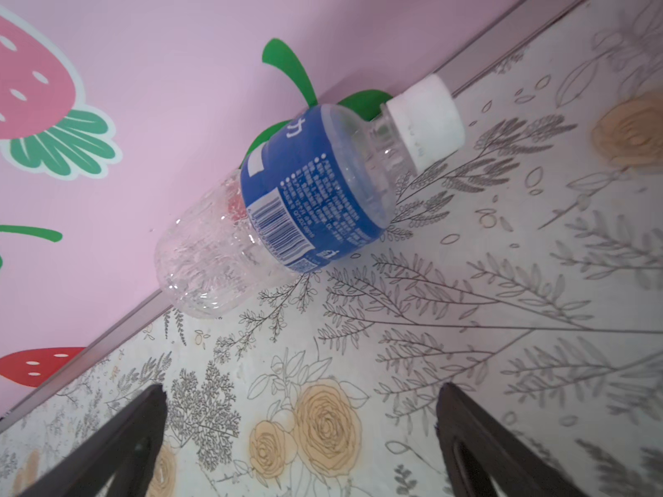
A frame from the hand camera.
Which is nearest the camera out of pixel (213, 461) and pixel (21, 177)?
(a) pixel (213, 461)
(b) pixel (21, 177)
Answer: b
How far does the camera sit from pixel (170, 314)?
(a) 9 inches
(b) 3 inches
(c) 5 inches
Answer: a
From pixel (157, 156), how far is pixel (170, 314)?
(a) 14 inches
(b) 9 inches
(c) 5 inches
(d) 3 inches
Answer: c
